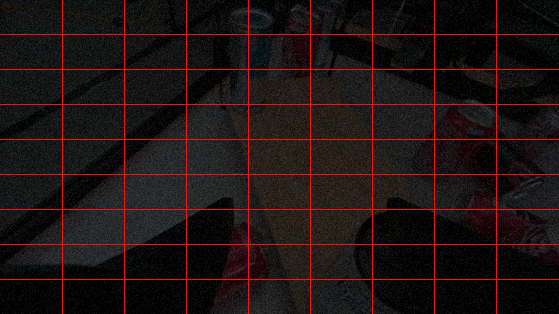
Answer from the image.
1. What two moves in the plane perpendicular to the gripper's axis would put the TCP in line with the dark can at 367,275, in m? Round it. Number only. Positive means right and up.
(0.03, -0.05)
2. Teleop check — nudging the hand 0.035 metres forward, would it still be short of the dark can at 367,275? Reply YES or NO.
NO
